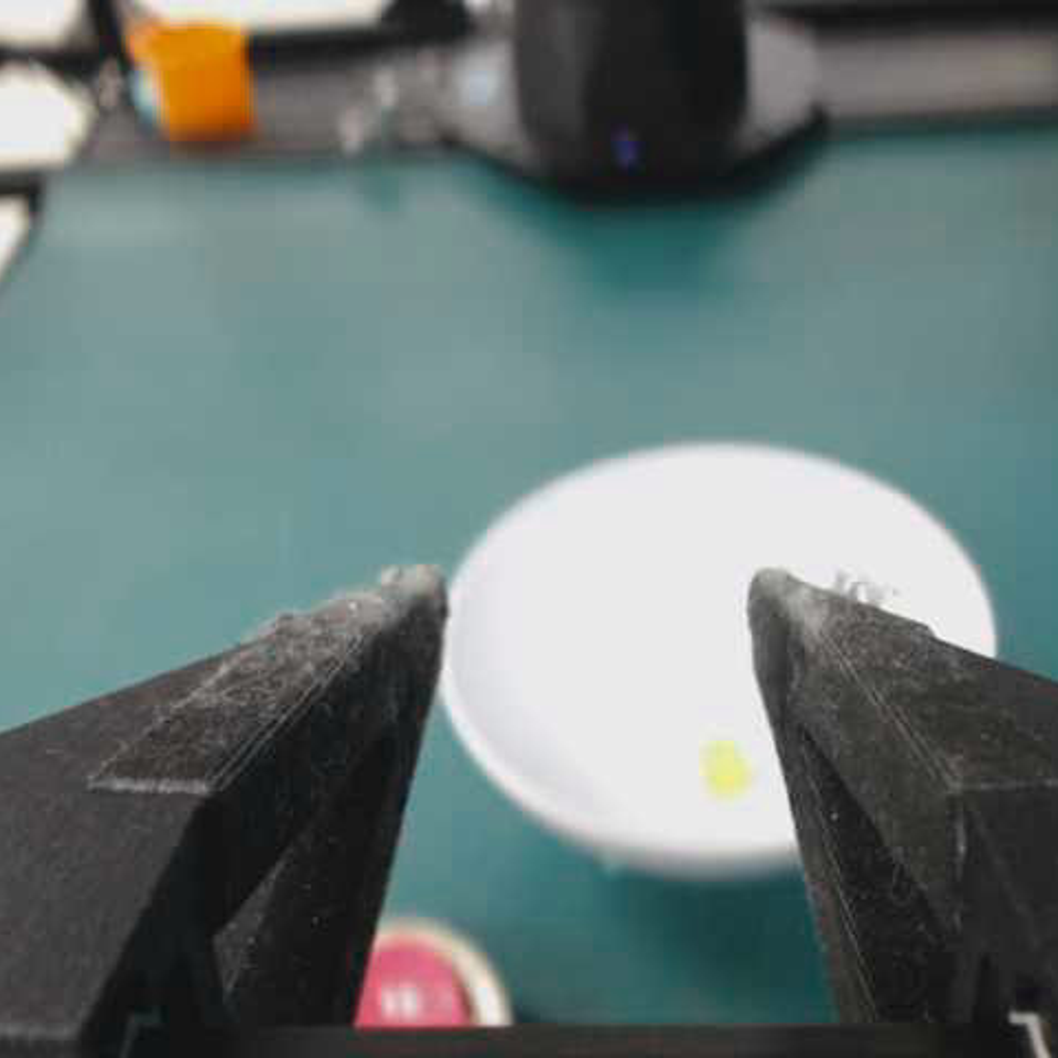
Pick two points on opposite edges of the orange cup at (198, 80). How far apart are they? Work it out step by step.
Physical size ~ 5.2 cm
Opposite edges: (156, 84), (252, 77)
Apparent size = sqrt((252 - 156)**2 + (84 - 77)**2) = 96 px
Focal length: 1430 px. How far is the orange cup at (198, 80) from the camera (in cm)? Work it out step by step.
Distance = focal length * physical size / apparent size = 1430 * 5.2 / 96 = 77.5 cm
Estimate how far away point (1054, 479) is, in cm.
53.7
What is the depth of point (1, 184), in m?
0.775
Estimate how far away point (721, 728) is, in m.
0.436
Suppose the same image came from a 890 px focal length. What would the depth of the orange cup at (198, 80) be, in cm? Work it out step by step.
Distance = focal length * physical size / apparent size = 890 * 5.2 / 96 = 48.2 cm
